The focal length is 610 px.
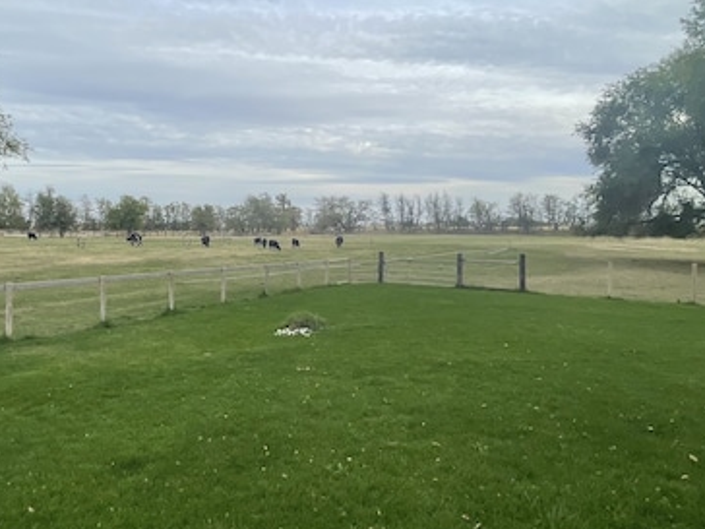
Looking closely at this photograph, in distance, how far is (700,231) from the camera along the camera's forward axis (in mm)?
42300

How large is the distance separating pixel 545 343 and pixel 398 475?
21.0 ft

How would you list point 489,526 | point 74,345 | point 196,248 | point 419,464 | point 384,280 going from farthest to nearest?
point 196,248, point 384,280, point 74,345, point 419,464, point 489,526

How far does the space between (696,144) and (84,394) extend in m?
40.5

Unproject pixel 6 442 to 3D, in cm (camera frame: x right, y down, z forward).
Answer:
(-313, 161, 516)

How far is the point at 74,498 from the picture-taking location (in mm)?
4084

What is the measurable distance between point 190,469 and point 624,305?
51.2 ft

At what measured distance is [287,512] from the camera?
405 centimetres

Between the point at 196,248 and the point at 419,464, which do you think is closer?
the point at 419,464

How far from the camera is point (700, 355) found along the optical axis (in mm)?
9940

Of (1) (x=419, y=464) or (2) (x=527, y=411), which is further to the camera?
(2) (x=527, y=411)

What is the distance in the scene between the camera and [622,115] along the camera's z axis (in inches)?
1612

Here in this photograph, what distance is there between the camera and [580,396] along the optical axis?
7.05 m

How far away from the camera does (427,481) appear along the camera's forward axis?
15.2 feet

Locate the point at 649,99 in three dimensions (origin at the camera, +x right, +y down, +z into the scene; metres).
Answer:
(18.03, -10.31, 40.05)

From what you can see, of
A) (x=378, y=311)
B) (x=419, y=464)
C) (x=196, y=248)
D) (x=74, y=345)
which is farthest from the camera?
(x=196, y=248)

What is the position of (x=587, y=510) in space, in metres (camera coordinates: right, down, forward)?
(1.48, 1.58, 4.27)

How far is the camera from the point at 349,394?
6914mm

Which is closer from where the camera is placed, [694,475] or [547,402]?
[694,475]

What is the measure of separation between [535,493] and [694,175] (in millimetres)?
40592

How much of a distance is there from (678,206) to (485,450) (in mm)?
41116

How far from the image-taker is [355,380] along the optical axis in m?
7.56

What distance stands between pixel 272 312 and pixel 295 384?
705 cm
